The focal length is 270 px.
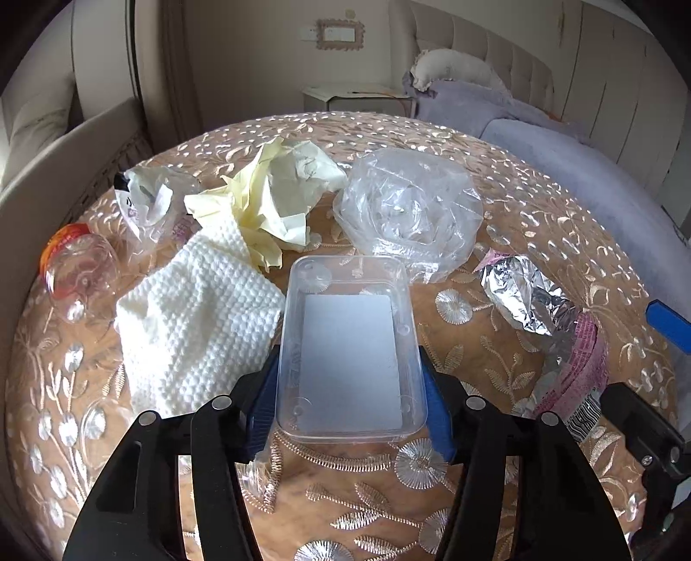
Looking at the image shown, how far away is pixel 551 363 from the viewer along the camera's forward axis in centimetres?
12.5

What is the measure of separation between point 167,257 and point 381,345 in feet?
0.55

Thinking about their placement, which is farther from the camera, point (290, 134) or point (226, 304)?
point (290, 134)

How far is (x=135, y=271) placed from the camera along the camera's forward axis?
0.16 meters

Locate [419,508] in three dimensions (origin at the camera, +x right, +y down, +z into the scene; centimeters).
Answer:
(3.1, 9.6, 8.3)

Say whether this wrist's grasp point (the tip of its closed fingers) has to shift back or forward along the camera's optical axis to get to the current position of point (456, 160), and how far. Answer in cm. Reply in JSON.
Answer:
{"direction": "forward", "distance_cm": 16.5}

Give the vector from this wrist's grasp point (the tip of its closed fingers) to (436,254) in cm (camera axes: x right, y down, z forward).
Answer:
(4.8, -5.3, 0.5)

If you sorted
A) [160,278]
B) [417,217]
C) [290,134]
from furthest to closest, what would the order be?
[290,134] > [417,217] > [160,278]

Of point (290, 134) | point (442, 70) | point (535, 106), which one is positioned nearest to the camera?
point (290, 134)

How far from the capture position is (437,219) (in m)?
0.13

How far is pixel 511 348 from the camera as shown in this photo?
0.439 ft

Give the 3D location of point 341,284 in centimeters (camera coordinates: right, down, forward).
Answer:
(-0.3, -0.2, 12.7)

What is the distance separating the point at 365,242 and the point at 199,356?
0.337 feet

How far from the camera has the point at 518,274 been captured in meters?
0.12

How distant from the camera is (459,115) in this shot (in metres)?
0.89

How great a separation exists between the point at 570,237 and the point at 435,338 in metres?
0.23

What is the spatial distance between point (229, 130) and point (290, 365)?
0.42 meters

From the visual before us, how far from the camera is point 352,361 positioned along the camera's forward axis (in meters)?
0.11

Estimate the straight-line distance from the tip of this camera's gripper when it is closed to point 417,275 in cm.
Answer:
5.8

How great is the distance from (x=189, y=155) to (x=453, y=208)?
349 millimetres

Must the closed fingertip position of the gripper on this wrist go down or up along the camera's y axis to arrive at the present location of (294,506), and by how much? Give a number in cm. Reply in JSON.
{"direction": "down", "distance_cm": 5.7}

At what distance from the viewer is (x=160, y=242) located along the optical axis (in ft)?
0.53

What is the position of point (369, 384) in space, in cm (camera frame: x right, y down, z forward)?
(0.9, 3.8, 10.1)

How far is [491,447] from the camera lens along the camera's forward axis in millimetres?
55

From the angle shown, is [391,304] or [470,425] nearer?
[470,425]

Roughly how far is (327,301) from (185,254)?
0.253ft

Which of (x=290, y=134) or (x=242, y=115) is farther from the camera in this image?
(x=242, y=115)
